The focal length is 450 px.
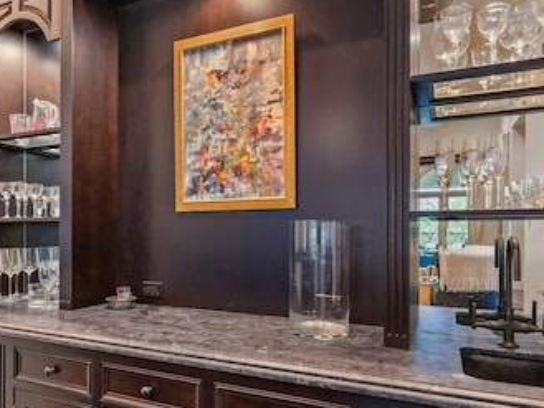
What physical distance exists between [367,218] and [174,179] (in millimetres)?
959

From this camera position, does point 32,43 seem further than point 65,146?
Yes

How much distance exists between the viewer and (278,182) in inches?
78.5

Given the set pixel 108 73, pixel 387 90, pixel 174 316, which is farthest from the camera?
pixel 108 73

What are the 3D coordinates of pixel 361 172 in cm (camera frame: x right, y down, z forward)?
(35, -12, 188)

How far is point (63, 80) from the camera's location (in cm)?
211

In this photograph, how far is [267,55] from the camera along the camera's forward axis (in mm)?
2051

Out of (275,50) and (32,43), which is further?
(32,43)

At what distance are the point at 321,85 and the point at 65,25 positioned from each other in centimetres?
123

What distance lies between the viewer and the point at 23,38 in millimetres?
2603

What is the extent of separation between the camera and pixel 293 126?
1.98 meters

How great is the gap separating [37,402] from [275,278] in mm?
1067

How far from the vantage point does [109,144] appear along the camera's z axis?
2.30m

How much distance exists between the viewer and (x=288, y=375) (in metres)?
1.23

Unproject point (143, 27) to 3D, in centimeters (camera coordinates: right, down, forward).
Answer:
(-67, -90, 236)

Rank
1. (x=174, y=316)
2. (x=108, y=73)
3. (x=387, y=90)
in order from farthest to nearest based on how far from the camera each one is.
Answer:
(x=108, y=73) > (x=174, y=316) > (x=387, y=90)

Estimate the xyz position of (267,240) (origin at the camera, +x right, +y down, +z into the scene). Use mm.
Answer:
(-30, 168, 2032)

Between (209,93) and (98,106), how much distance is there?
0.58 meters

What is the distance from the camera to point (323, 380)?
1188 mm

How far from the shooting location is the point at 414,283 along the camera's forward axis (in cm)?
155

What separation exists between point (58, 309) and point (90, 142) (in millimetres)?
811

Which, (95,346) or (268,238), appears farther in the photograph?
(268,238)

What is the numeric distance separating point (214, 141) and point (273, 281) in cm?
70
